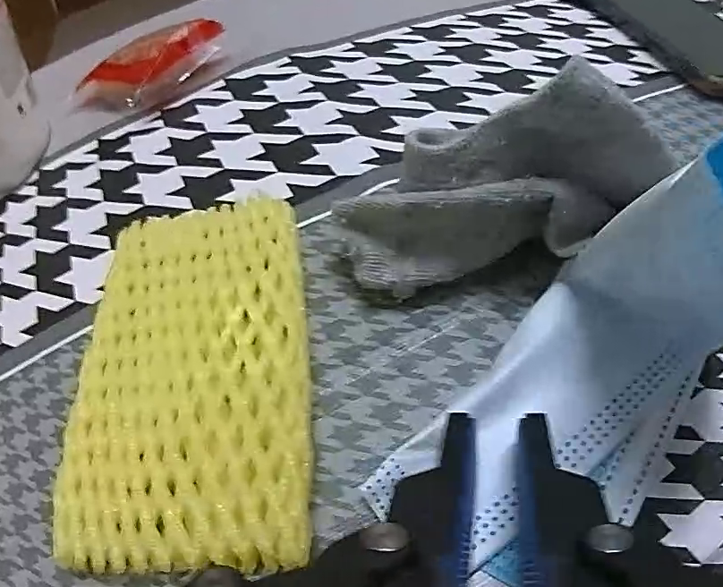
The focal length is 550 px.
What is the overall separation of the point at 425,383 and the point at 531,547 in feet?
0.218

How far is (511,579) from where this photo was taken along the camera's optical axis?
10.6 centimetres

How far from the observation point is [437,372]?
0.144m

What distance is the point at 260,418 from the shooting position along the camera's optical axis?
12.9 centimetres

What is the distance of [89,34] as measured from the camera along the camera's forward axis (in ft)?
8.361

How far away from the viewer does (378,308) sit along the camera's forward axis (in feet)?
0.528

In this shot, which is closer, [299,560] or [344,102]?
[299,560]

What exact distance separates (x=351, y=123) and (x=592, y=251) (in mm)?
140

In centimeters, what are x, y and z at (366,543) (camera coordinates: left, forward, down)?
(0.1, 7.9, 3.8)

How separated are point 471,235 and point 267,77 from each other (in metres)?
0.169

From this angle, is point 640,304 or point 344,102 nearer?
point 640,304

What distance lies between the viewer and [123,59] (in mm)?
262

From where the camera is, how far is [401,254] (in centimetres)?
15.3

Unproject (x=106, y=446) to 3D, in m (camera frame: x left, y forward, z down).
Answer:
(0.068, 0.129, 0.038)

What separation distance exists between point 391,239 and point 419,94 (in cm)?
11.4

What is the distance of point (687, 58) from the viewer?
0.224m

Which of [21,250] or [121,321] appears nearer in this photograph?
[121,321]

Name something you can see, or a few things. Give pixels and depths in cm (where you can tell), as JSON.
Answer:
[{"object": "face mask", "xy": [634, 327]}, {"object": "mesh sleeve", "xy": [196, 390]}, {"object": "sock", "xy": [518, 193], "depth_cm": 13.2}]
